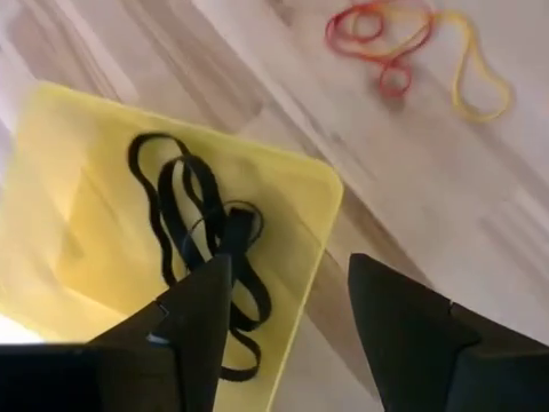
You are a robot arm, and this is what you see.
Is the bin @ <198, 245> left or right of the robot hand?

Hmm, left.

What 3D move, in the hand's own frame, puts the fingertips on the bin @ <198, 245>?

Shift 0.063 m left, 0.074 m down and 0.175 m forward.

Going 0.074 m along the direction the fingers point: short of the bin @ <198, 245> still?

yes

